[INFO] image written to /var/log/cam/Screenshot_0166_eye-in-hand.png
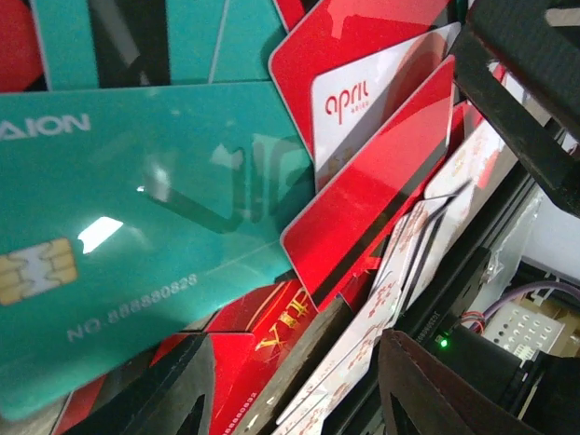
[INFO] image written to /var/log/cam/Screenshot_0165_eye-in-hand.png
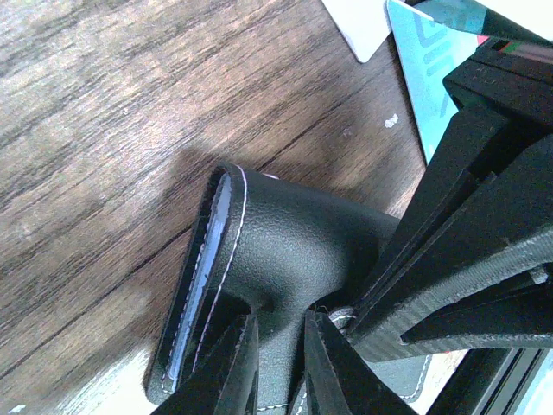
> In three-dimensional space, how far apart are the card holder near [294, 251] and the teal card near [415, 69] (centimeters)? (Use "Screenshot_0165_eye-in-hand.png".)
Roughly 9.8cm.
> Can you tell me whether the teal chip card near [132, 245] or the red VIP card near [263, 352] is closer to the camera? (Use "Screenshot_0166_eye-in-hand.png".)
The teal chip card, I think.
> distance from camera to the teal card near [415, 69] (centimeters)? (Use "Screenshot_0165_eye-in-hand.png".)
14.0cm, roughly.
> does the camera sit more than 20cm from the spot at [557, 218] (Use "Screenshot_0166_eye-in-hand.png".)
Yes.
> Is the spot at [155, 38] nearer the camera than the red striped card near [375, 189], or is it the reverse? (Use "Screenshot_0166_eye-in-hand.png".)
That's the spot at [155, 38].
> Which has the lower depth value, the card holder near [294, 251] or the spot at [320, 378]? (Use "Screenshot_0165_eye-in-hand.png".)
Should be the spot at [320, 378].
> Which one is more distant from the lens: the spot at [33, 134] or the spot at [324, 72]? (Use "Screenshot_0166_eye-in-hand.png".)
I'd go with the spot at [324, 72].
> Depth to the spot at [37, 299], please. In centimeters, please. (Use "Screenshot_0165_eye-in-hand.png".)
Close to 8.3cm.
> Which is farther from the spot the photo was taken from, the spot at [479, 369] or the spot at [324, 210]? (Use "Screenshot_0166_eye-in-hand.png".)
The spot at [479, 369] is the farther one.
